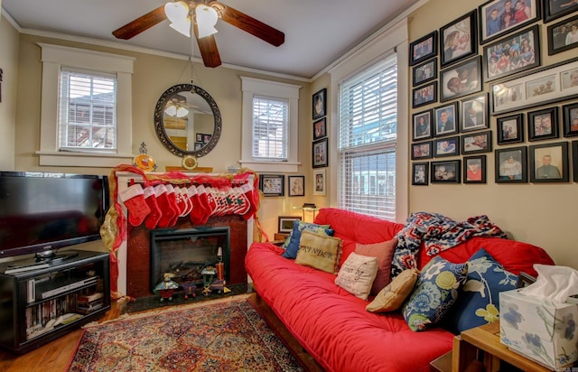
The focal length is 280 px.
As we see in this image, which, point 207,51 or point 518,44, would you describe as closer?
point 518,44

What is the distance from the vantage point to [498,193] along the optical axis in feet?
6.09

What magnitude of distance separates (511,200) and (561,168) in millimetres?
315

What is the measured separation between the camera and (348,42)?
310 centimetres

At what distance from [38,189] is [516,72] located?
3.61 m

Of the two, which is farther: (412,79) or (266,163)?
(266,163)

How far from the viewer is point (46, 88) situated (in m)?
2.88

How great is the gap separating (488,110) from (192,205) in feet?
9.03

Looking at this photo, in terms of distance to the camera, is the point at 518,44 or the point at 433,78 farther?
the point at 433,78

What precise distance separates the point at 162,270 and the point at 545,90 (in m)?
3.63

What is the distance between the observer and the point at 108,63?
310 cm

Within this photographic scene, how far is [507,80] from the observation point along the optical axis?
178cm

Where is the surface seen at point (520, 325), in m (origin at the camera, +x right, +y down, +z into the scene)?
(0.76, 0.46, 0.94)

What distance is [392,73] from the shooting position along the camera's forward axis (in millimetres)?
2695

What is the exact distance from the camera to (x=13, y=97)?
2756 mm

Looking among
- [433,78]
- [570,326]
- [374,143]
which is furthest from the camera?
[374,143]

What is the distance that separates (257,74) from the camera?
3.83m

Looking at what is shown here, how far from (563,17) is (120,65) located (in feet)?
12.3

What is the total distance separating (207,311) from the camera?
266 cm

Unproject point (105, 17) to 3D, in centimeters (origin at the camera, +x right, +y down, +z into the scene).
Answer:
(-171, -157, 264)

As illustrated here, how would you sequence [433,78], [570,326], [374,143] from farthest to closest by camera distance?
[374,143], [433,78], [570,326]

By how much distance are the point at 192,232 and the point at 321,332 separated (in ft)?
6.94

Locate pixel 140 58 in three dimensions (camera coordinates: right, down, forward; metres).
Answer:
(-1.70, -1.47, 3.25)
